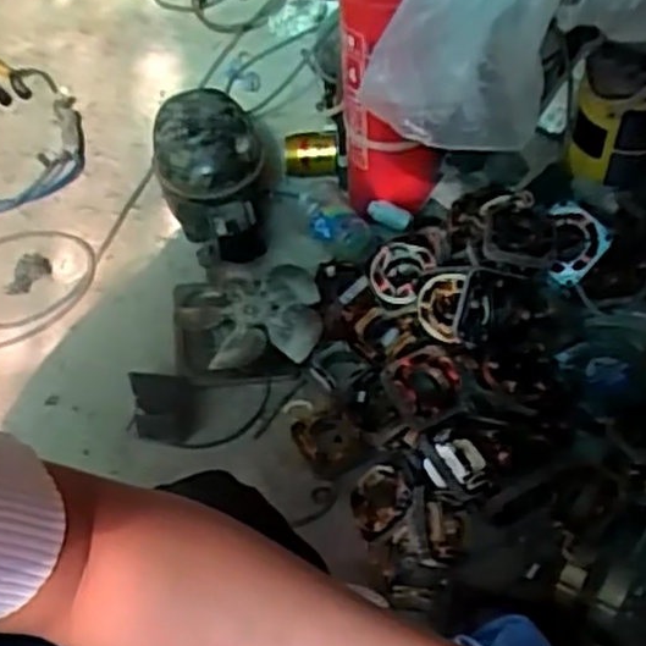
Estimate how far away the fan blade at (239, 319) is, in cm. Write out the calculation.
Edges: (175, 319), (321, 319)
Real size ~ 18.6 cm
Apparent size = 321 - 175 = 146 px
Focal length ~ 850 px
Distance = focal length * real size / apparent size = 850 * 18.6 / 146 = 108.3 cm
